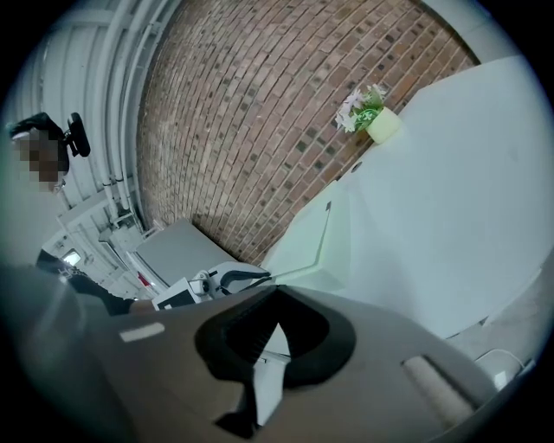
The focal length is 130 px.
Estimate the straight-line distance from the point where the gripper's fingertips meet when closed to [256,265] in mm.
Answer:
1094

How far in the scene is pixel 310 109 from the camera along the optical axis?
454mm

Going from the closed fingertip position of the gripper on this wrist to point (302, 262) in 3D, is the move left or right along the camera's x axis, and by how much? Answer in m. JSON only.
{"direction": "right", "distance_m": 0.050}

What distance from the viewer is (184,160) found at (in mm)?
795

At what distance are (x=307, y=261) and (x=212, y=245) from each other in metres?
1.03

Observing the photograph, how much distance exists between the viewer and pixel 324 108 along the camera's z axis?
43.6 cm

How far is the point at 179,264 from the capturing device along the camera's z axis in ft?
2.56

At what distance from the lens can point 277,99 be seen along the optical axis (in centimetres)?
46.5

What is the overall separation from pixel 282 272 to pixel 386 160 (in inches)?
15.10

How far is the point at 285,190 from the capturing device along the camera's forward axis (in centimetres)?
69.1

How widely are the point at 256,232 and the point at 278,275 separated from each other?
705mm

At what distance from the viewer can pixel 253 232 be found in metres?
0.93

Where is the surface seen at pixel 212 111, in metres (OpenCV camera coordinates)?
(-0.353, -0.615, 0.565)

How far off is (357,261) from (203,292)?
242 millimetres

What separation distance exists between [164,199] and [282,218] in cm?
127.6

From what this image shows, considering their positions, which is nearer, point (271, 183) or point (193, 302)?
point (193, 302)

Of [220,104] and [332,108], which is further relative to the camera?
[220,104]

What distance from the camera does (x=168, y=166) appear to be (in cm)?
88.1

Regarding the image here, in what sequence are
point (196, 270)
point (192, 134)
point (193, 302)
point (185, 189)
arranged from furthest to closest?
1. point (185, 189)
2. point (196, 270)
3. point (192, 134)
4. point (193, 302)

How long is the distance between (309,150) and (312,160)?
5.1 cm

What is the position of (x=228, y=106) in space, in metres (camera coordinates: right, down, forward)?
(-0.248, -0.596, 0.534)

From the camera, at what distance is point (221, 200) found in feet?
2.87

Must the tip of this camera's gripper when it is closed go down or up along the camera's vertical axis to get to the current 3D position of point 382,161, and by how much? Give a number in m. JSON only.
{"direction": "up", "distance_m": 0.219}

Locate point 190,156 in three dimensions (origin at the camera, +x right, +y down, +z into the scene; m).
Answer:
(-0.585, -0.447, 0.760)

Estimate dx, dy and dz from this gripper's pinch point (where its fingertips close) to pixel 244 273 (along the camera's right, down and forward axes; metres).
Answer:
(-0.051, 0.046, 0.123)

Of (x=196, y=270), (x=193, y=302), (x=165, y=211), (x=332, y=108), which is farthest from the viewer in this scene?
(x=165, y=211)
